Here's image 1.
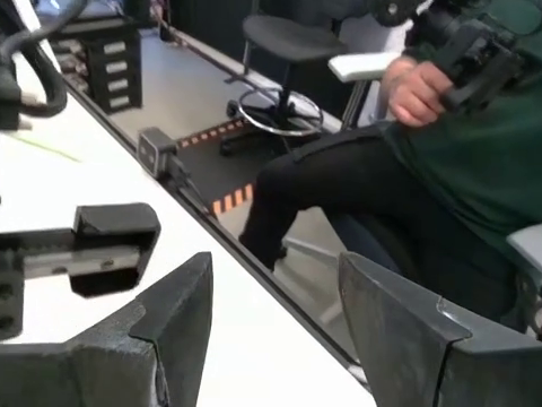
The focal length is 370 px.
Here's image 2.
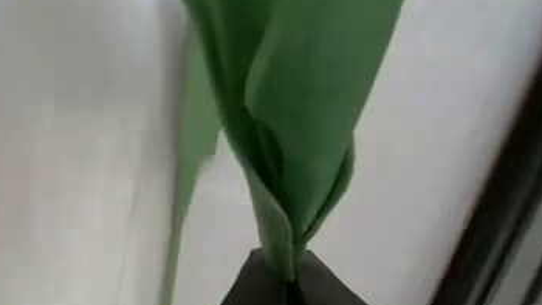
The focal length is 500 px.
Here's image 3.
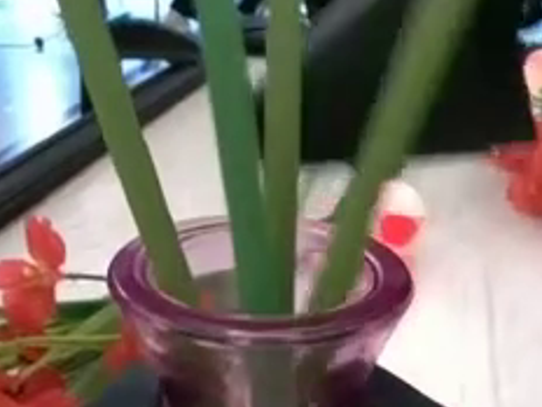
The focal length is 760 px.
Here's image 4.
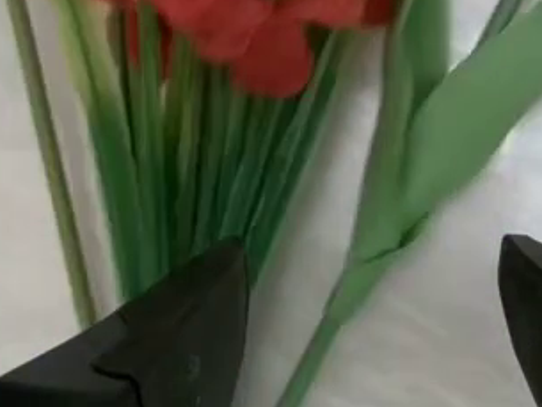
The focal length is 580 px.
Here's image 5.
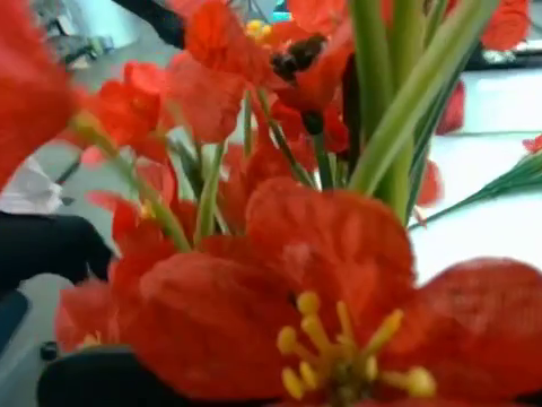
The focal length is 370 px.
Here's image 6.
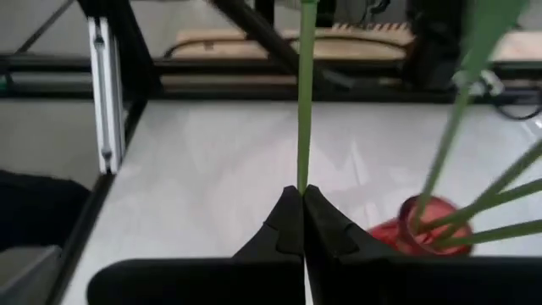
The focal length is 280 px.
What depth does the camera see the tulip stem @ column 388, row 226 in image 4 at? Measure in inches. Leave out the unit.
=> 5.0
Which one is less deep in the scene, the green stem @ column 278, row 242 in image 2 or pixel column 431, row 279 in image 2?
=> green stem @ column 278, row 242 in image 2
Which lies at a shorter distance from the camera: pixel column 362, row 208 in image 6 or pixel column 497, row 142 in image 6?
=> pixel column 362, row 208 in image 6
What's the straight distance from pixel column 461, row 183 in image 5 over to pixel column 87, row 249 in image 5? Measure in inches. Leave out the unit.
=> 35.1
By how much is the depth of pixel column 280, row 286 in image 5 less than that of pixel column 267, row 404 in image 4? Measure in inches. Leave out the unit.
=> 2.9
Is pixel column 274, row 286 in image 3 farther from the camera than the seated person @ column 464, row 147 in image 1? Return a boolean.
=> False
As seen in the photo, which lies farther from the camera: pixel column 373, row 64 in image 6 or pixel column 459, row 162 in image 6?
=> pixel column 373, row 64 in image 6
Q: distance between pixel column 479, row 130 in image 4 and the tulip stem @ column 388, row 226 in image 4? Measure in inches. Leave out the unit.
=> 1.2
